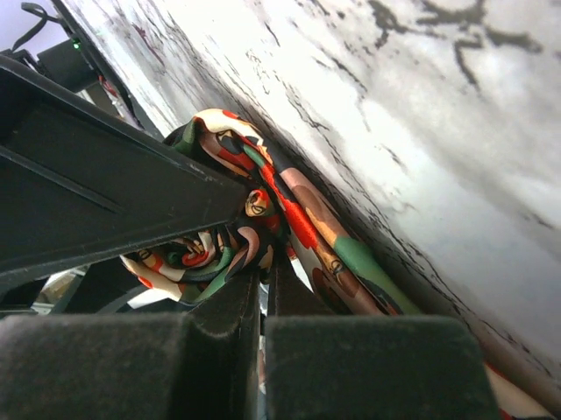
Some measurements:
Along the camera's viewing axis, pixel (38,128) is 10 cm out.
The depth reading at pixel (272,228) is 12 cm.
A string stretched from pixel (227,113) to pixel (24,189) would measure 6 cm.
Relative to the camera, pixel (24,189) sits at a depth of 10 cm.
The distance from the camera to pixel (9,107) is 10 cm.
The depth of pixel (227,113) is 11 cm.
